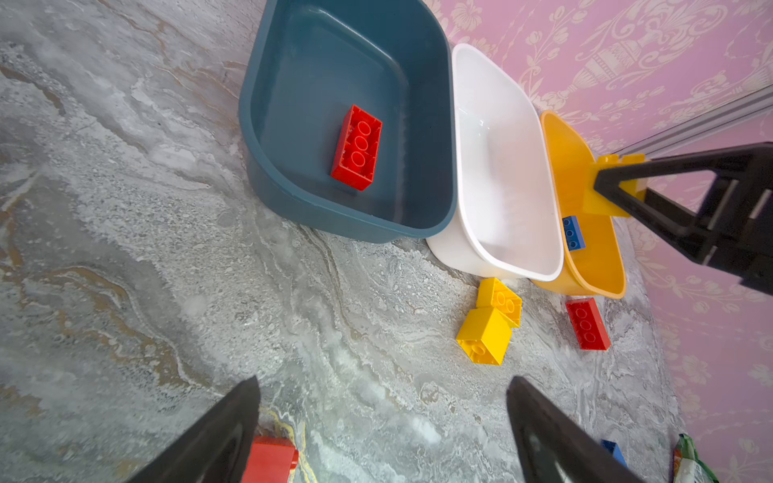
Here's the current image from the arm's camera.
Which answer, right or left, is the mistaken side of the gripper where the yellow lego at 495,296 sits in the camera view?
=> left
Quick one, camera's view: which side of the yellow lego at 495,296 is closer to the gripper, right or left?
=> left
